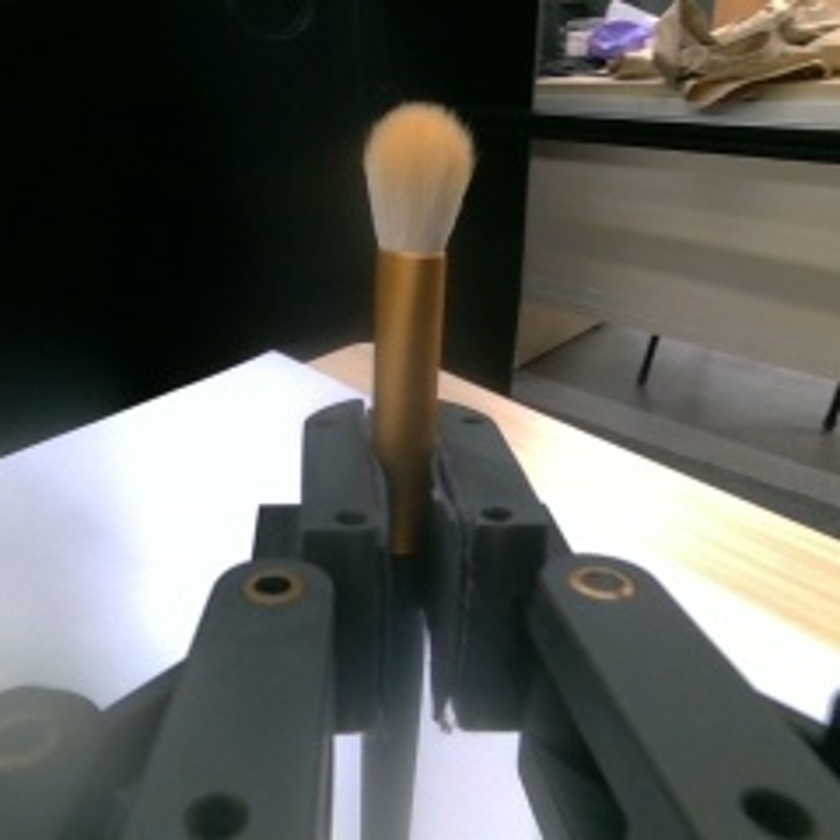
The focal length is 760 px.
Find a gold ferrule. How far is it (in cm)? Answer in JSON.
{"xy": [407, 271], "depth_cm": 8.0}
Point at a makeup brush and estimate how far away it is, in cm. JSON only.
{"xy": [418, 148], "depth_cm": 7.7}
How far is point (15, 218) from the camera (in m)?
1.064
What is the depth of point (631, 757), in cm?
5.0
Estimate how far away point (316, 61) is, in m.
1.357
